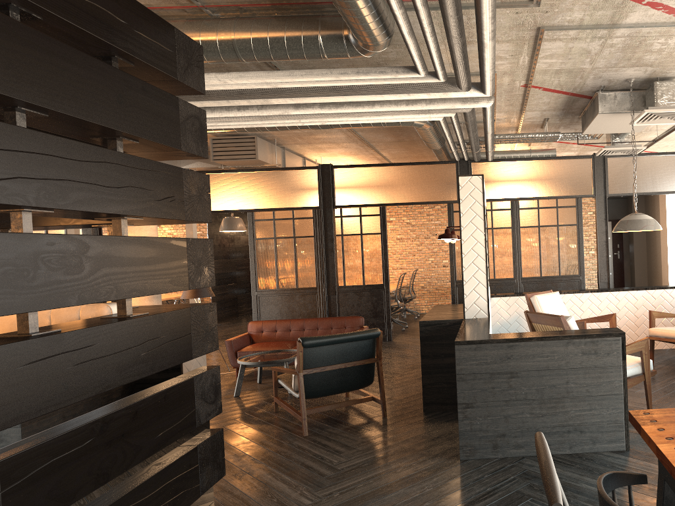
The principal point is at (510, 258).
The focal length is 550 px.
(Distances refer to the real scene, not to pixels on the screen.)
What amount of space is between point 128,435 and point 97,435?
20 centimetres

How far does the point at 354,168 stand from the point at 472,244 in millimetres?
3705

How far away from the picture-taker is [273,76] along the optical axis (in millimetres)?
3905

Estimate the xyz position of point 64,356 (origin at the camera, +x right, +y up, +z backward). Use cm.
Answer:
(-175, -38, -214)

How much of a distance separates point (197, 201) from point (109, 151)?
0.74m

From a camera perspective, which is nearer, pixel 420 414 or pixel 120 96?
pixel 120 96

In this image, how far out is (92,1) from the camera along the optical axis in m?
2.38

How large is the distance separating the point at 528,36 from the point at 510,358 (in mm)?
2498

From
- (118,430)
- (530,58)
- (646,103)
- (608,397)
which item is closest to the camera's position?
(118,430)

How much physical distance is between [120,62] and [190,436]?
6.59ft

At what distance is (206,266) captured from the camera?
3.24 metres

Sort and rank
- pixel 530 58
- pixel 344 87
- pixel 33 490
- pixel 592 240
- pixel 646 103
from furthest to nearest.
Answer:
pixel 592 240, pixel 646 103, pixel 530 58, pixel 344 87, pixel 33 490

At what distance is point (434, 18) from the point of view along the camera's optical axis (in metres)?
3.89

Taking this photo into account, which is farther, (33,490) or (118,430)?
(118,430)

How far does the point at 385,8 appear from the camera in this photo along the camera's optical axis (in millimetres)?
3136

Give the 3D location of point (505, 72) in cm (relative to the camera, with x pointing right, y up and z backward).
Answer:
(-6, 176, -518)

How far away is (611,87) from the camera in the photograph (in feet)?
19.1

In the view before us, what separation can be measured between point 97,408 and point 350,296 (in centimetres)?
661

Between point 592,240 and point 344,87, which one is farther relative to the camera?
point 592,240

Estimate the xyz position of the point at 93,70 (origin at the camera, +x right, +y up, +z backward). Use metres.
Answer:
(-1.81, 0.81, -2.37)

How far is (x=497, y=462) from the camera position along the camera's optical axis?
370cm

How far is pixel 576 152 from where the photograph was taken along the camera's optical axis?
32.5ft

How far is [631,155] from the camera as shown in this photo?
796 centimetres
